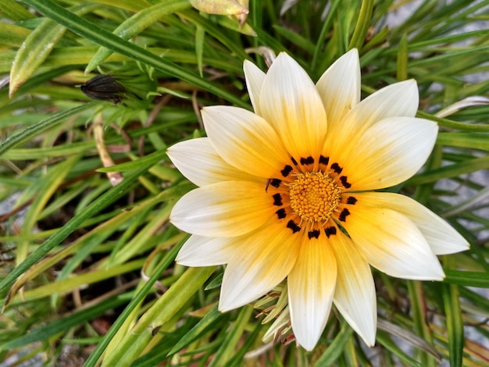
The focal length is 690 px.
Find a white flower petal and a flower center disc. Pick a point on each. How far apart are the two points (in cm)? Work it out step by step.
White flower petal: pixel (421, 219), depth: about 16.9 cm
Flower center disc: pixel (314, 196), depth: about 19.4 cm
Offset in the image plane: about 2.4 cm
Depth offset = 19.4 - 16.9 = 2.5 cm
Straight-line distance = sqrt(offset in the image plane^2 + depth offset^2) = sqrt(2.4^2 + 2.5^2) = 3.5 cm
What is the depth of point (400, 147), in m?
0.17
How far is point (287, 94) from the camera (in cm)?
17.3
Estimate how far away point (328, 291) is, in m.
0.17
